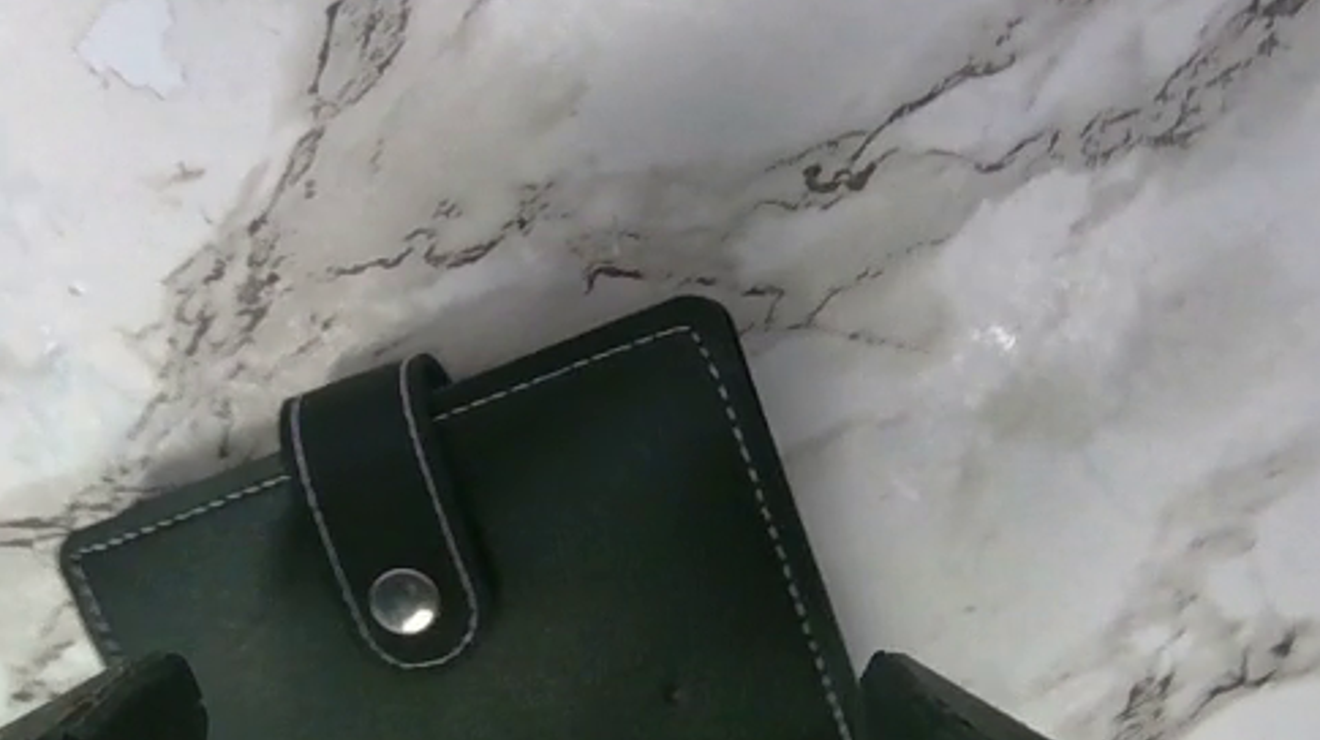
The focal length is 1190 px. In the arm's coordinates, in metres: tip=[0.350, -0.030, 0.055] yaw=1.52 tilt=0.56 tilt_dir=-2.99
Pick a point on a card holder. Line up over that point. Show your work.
Card holder: pixel (551, 659)
Where the gripper would land: (550, 611)
Offset right in the image ≈ -0.001 m
Offset up in the image ≈ -0.008 m
Image right, in the arm's axes = (cos(yaw), sin(yaw)) = (cos(1.52), sin(1.52)) = (0.051, 0.999)
Image up, in the arm's axes = (-sin(yaw), cos(yaw)) = (-0.999, 0.051)
Move = offset right × image right + offset up × image up = -0.001 × (0.051, 0.999) + (-0.008) × (-0.999, 0.051) = (0.008, -0.001) m
Target = tip + move = (0.350, -0.030) + (0.008, -0.001) = (0.358, -0.031) m
Distance to move = √(0.008² + (-0.001)²) = 0.008 m
Lined up before the move (within 0.02 m)? 0.008 < 0.02, so yes
